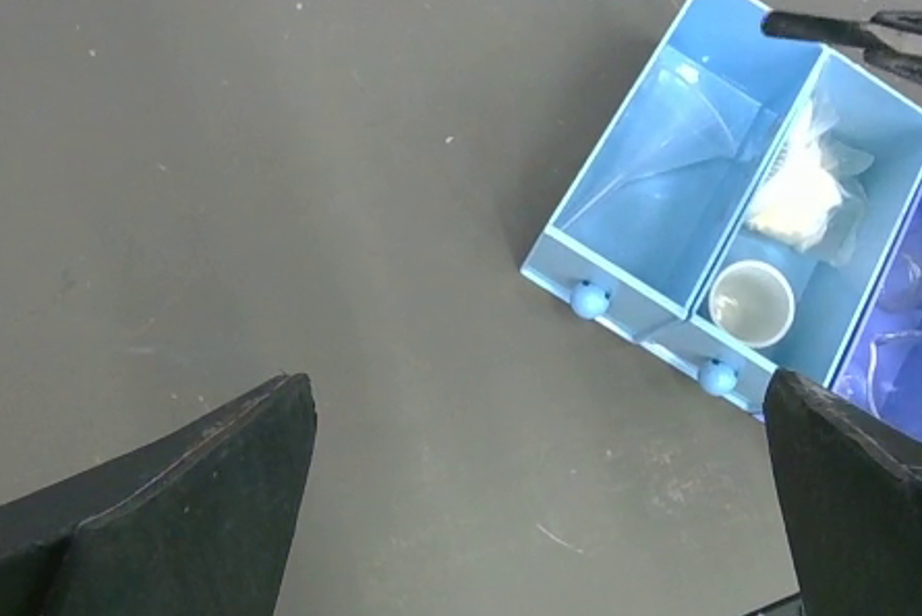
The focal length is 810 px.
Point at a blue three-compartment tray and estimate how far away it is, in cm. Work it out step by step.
Location: (632, 247)
Edges: (718, 393), (903, 98)
Size in pixels = √((903 − 718)² + (393 − 98)²) = 348 px
True size ≈ 17.9 cm
Distance from the camera = focal length × true size ÷ size in pixels = 810 × 17.9 ÷ 348 = 41.7 cm
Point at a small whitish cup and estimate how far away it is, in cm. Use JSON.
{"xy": [753, 303], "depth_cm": 42.9}
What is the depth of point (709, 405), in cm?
43.7
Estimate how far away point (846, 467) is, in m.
0.108
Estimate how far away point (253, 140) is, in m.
0.410
